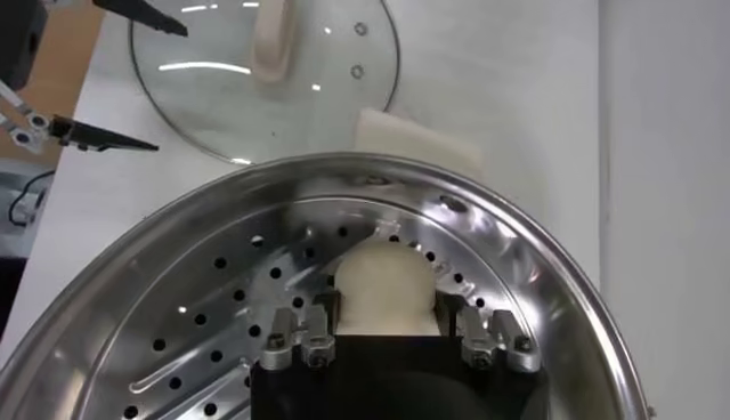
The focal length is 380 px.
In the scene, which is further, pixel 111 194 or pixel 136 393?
pixel 111 194

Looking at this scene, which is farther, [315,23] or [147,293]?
[315,23]

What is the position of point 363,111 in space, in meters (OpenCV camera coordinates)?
(-0.004, -0.062, 0.226)

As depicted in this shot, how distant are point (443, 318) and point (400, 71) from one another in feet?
1.086

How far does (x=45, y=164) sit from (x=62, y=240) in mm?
647

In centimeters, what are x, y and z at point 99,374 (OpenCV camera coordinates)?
(-13.7, 8.1, 19.0)

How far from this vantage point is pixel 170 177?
37.3 centimetres

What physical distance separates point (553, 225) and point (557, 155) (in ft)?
0.305

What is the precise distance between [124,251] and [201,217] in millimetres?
34

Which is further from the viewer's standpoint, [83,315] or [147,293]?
[147,293]

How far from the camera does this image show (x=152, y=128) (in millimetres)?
378

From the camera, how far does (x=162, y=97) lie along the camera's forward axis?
0.384 metres

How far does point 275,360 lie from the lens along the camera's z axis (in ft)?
0.460

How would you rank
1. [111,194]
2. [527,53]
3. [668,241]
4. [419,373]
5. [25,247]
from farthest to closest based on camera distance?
[25,247], [527,53], [668,241], [111,194], [419,373]

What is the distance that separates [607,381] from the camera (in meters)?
0.197

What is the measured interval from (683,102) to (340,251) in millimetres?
436

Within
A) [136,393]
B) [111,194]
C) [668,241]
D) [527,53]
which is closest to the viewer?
[136,393]

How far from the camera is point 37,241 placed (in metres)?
0.338

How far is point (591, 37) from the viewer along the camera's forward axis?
54.3 centimetres

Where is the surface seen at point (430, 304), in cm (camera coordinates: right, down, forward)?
(3.7, 5.4, 23.0)

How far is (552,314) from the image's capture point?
0.711 feet

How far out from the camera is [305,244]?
241 millimetres

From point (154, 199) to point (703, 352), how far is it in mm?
543
